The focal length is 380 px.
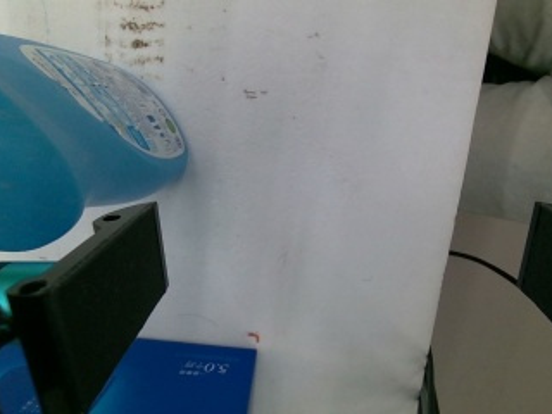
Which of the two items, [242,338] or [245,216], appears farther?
[242,338]

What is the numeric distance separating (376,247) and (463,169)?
0.286 ft

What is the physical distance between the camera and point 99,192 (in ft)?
0.52

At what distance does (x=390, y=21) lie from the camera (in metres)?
0.25

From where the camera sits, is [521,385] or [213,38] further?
[521,385]

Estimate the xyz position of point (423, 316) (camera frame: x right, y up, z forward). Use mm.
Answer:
(120, -89, 295)

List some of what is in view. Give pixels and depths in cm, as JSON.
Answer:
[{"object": "bottle", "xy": [38, 147], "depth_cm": 12.4}]

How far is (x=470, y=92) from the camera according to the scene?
25.7 cm

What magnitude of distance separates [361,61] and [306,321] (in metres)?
0.20

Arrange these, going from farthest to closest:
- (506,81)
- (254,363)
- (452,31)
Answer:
(506,81) → (254,363) → (452,31)

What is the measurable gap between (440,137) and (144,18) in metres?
0.22

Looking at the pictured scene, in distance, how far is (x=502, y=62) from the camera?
430 millimetres

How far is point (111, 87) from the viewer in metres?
0.20

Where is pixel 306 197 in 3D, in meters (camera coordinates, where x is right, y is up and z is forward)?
(0.023, 0.007, 0.279)

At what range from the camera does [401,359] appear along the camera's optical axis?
30.4 cm

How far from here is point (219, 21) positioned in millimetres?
256

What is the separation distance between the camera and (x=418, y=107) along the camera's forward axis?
261 millimetres

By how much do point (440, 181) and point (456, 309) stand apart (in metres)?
0.84
